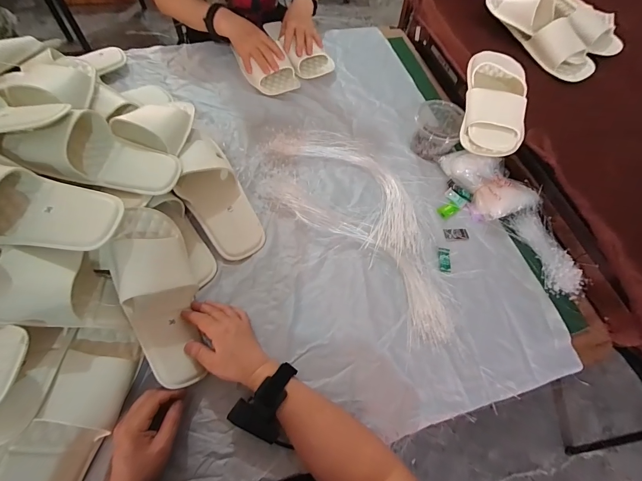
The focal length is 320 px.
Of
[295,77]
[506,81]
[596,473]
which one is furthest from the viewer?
[596,473]

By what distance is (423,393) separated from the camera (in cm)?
48.4

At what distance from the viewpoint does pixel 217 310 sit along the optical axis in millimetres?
491

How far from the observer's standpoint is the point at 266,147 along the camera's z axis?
0.653 meters

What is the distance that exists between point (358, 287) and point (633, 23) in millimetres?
1000

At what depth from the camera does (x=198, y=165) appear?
556 millimetres

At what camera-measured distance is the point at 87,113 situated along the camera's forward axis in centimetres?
51.5

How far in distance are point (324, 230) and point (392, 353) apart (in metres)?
0.244

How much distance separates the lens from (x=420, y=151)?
0.691 metres

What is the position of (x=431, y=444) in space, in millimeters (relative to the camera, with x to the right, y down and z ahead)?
(360, 665, 1033)

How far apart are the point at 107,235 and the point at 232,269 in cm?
19.5

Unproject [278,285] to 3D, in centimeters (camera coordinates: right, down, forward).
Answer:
(-7.4, 7.7, 54.4)

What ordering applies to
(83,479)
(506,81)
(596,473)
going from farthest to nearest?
1. (596,473)
2. (506,81)
3. (83,479)

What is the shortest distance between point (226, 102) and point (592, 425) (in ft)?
5.084

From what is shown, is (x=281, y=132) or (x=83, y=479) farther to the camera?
(x=281, y=132)

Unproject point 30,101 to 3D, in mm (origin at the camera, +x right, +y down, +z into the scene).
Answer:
(-527, -253, 574)

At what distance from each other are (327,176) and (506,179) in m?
0.361

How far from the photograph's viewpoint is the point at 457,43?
2.467 ft

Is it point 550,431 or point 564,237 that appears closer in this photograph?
point 564,237

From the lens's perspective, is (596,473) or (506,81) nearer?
(506,81)

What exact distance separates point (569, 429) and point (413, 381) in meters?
1.036

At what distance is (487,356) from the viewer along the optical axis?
51.3 centimetres

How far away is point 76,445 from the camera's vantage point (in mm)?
413
